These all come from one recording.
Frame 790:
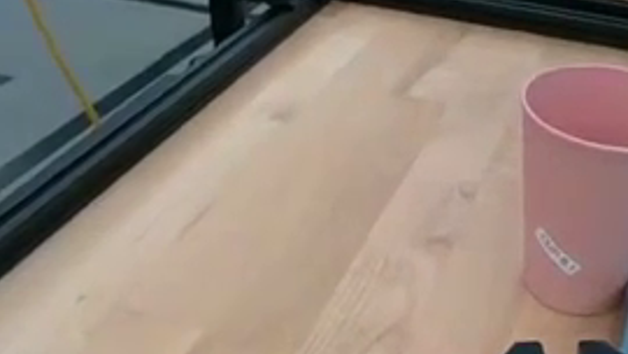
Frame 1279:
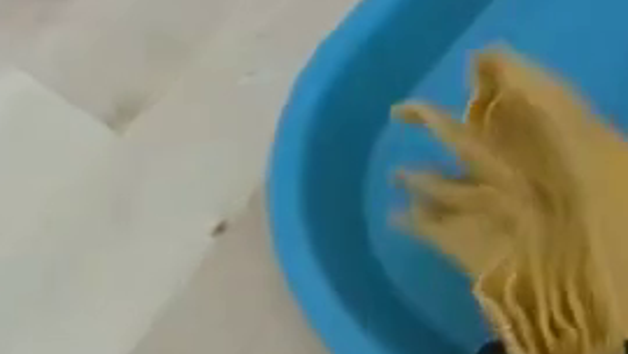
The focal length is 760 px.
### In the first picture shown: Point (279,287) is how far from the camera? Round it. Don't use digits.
Sixteen inches

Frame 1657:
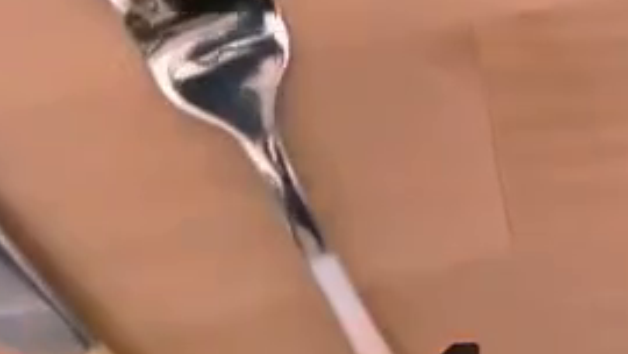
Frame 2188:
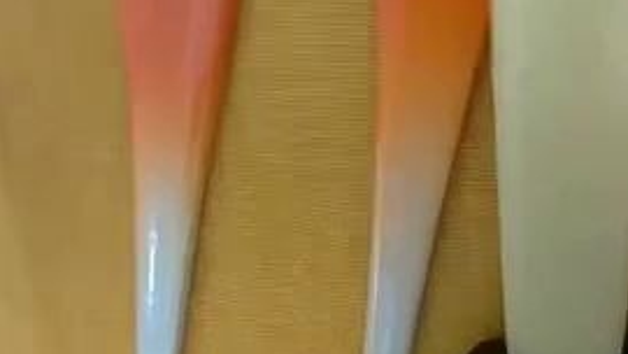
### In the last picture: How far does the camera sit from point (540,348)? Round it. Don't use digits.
Four inches

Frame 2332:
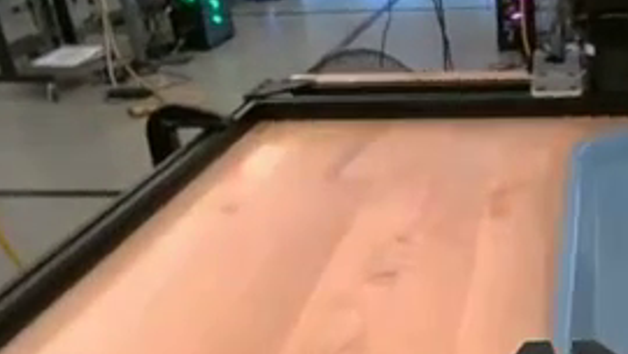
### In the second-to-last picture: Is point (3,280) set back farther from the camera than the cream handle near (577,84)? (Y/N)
Y

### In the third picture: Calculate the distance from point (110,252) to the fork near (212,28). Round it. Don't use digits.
Two inches

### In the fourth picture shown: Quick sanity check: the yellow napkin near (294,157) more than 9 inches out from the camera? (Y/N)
N

